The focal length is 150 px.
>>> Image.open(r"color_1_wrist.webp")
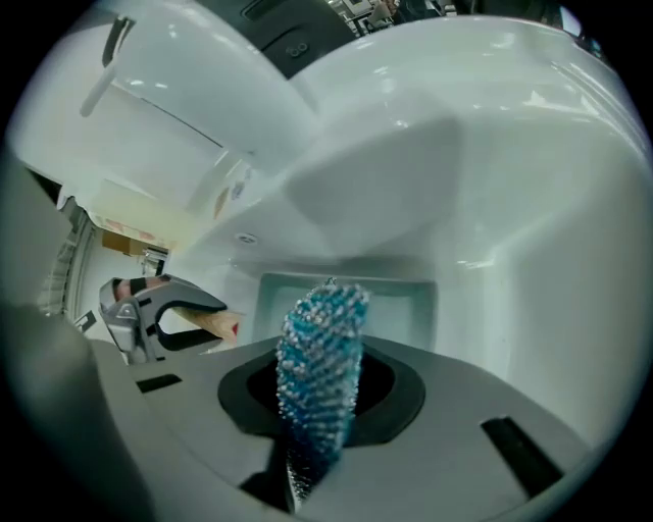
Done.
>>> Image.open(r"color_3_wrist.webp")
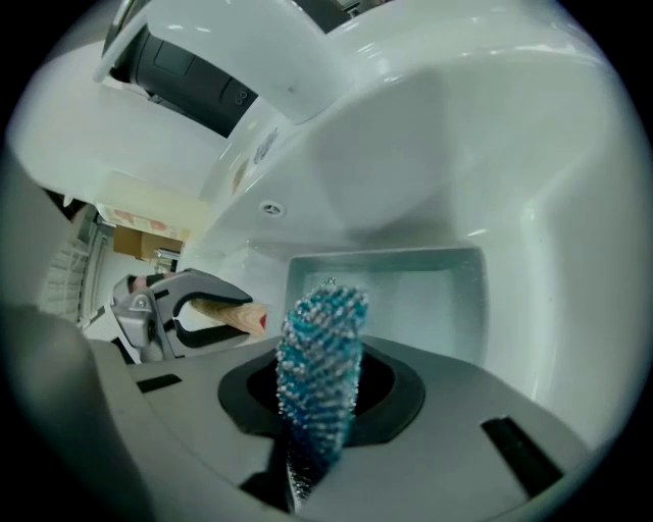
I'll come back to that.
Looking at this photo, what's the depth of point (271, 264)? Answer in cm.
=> 22.1 cm
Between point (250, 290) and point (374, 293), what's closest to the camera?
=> point (374, 293)
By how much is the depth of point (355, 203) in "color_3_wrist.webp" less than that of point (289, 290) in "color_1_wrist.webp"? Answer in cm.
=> 7.3 cm
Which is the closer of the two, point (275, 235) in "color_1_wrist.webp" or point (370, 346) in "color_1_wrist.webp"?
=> point (370, 346) in "color_1_wrist.webp"
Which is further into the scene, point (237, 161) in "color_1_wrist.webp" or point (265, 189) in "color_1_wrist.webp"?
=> point (237, 161) in "color_1_wrist.webp"
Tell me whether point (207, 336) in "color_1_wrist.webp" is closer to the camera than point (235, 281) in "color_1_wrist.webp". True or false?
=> true
